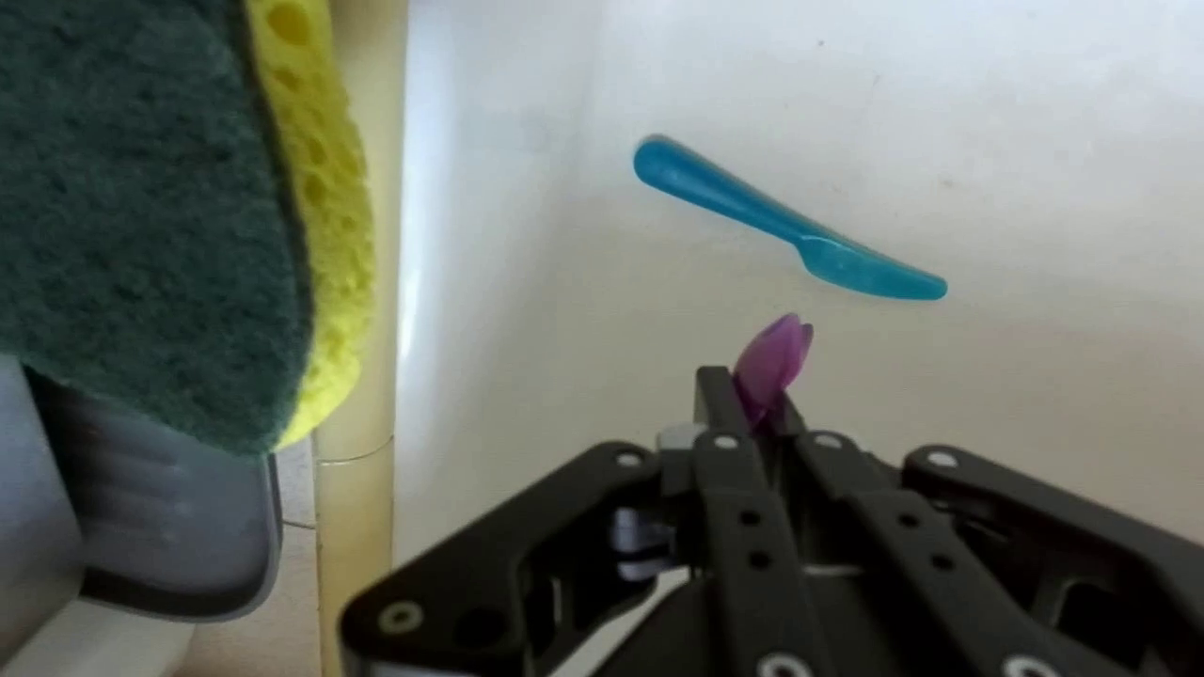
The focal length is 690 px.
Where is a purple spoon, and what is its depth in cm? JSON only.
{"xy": [775, 354], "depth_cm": 15.8}
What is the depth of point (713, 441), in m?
0.128
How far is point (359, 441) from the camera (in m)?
0.226
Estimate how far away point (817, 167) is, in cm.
33.0
